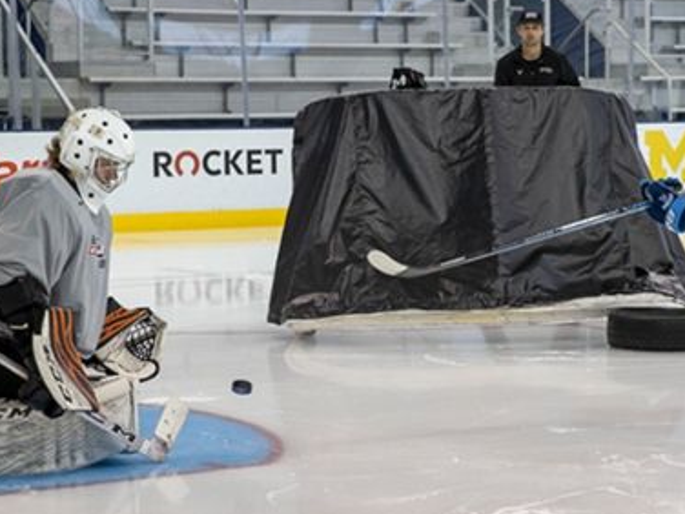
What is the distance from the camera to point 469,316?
20.7ft

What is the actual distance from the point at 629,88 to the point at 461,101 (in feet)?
24.1

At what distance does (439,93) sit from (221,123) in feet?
20.8

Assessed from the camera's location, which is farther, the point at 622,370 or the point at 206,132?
the point at 206,132

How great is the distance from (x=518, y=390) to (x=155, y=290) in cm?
343

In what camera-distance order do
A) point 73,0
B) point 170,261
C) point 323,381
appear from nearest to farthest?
point 323,381
point 170,261
point 73,0

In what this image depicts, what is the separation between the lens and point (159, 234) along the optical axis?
12.0 m

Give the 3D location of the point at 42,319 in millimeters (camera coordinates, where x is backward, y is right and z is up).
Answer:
(-3656, -632, -133)

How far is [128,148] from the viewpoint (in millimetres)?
3877

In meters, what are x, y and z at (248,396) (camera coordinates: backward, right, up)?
(-5.21, -0.28, -0.42)

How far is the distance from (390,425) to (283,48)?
8.78m

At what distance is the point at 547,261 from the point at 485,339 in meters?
0.39

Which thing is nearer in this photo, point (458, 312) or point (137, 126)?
point (458, 312)

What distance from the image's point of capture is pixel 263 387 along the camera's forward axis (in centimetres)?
539

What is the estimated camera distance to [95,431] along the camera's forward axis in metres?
4.02

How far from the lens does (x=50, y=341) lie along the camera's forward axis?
365cm

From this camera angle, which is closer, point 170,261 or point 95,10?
point 170,261

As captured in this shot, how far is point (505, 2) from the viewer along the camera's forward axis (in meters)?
13.7

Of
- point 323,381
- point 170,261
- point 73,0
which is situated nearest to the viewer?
point 323,381

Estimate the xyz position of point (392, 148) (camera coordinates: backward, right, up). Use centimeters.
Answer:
(-650, 19, 41)

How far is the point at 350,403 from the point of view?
5.06 meters

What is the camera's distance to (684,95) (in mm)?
13955

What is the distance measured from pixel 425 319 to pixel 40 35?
6332 millimetres
